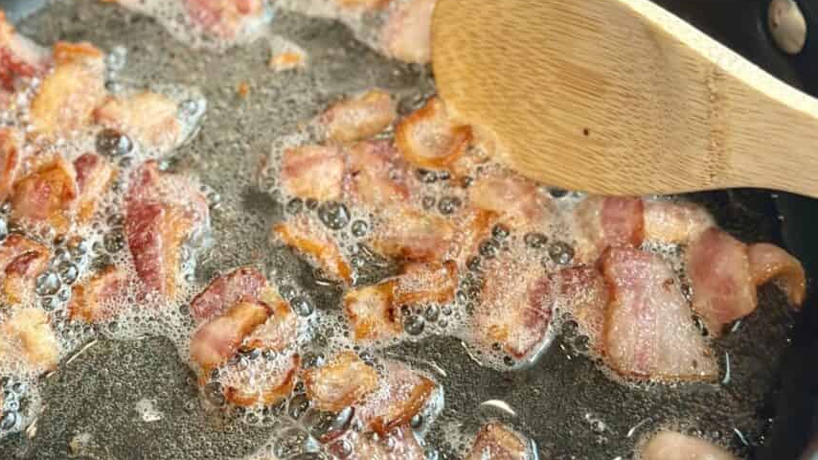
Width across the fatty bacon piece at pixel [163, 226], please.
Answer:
20 millimeters.
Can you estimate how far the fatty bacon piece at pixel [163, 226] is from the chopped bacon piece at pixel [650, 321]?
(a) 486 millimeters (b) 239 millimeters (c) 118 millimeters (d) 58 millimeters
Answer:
(c) 118 millimeters
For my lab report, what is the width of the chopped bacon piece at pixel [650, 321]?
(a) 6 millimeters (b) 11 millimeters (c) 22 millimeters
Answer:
(c) 22 millimeters
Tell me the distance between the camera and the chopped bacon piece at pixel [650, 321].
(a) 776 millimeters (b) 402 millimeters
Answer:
(b) 402 millimeters
